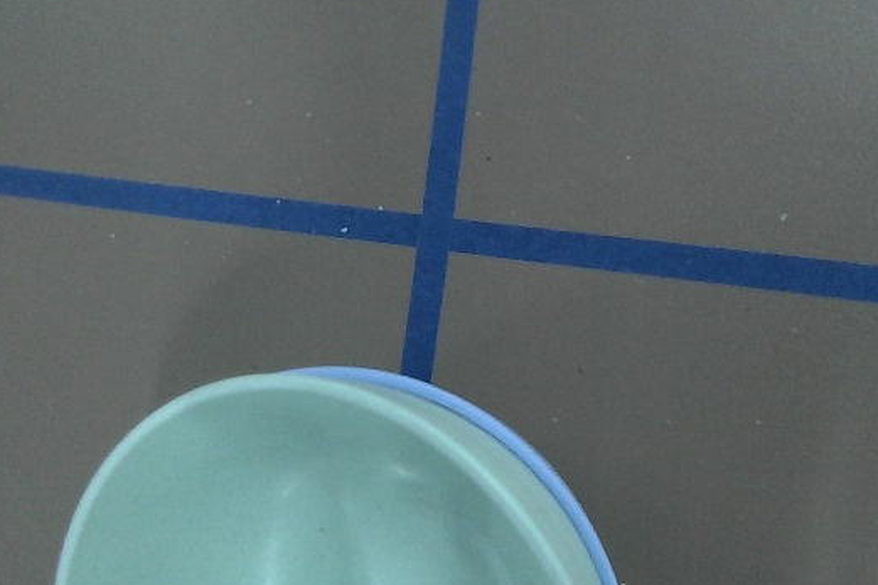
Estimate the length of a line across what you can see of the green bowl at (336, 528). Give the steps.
Actual size ≈ 12.7 cm
Opposite edges: (69, 528), (590, 528)
Size in the image = 590 - 69 = 521 px
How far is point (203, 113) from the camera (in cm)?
24.6
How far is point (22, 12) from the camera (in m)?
0.26
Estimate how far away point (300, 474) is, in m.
0.21
